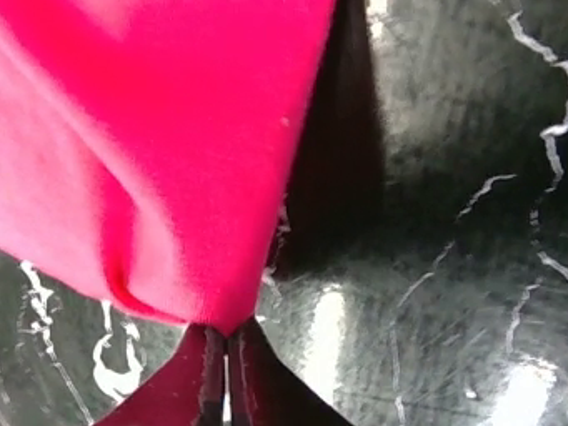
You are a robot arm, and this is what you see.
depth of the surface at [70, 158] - 12.8 cm
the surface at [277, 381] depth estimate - 9.6 cm
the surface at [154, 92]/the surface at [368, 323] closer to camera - The surface at [154, 92]
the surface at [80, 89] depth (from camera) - 11.6 cm
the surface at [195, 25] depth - 11.2 cm
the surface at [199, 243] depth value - 12.0 cm
